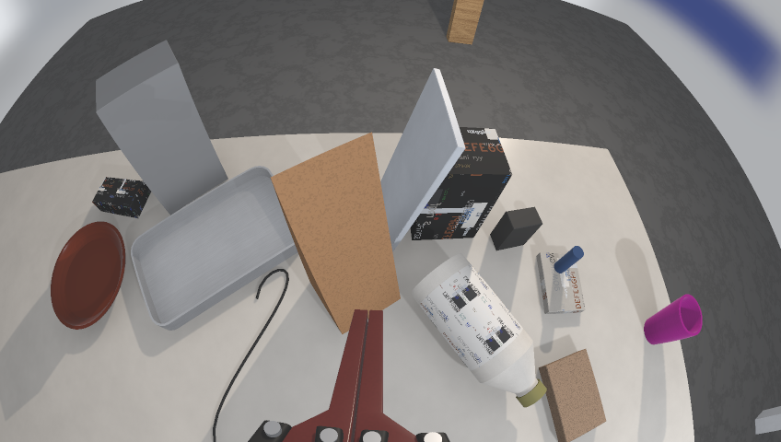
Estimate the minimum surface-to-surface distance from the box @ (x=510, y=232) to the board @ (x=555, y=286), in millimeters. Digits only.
22

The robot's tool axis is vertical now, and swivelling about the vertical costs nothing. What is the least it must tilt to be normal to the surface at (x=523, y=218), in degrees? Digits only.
0

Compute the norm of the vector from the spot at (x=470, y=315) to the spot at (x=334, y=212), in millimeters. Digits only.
154

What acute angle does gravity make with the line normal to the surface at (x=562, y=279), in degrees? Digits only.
0

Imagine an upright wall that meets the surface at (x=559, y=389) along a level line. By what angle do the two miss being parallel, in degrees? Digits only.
90

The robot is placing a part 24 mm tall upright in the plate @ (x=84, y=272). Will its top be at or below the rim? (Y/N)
N

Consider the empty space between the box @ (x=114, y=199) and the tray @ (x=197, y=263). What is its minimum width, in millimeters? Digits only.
49

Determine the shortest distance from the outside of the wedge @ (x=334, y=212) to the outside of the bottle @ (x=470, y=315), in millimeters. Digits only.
15

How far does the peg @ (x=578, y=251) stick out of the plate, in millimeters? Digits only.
46

